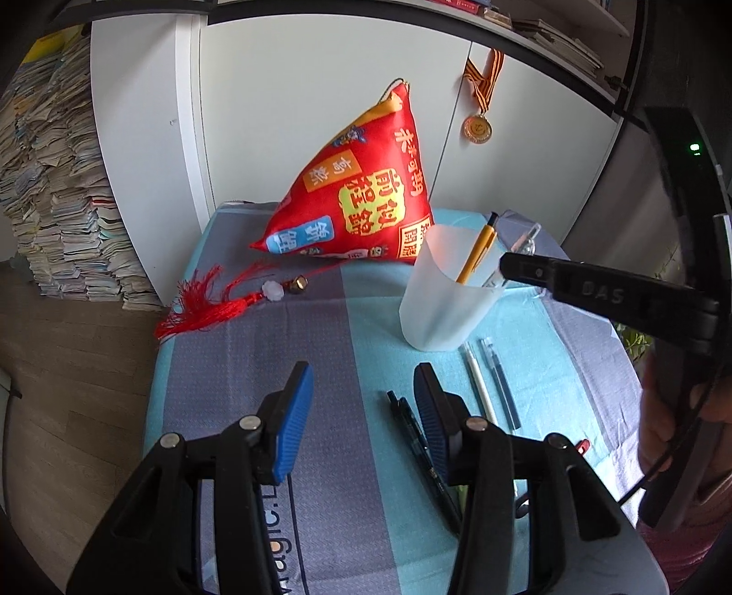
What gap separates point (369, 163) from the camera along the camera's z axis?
0.223 m

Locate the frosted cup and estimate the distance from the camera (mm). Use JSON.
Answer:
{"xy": [439, 298], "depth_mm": 199}

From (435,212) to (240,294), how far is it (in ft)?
1.015

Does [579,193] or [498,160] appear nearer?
[498,160]

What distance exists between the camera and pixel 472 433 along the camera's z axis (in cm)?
7.0

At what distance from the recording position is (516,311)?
300mm

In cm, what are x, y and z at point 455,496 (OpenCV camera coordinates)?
(6.6, 14.8, 16.5)

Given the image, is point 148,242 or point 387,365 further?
point 148,242

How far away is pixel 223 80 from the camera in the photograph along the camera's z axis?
35.9cm

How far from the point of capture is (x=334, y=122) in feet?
1.557

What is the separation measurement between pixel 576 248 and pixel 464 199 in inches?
19.35

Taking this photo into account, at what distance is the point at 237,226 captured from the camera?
33.0 centimetres

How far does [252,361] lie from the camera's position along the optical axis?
0.220 m

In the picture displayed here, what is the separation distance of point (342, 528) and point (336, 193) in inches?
10.10

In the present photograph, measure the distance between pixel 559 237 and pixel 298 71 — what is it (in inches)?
35.32

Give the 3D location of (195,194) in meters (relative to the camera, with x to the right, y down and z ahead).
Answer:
(-0.372, -0.225, 0.492)

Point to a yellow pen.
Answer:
(478, 250)

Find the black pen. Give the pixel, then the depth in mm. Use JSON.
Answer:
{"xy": [414, 433], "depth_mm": 195}

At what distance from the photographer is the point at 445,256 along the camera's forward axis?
0.227 meters

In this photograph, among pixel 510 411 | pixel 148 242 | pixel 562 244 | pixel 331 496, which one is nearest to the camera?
pixel 331 496
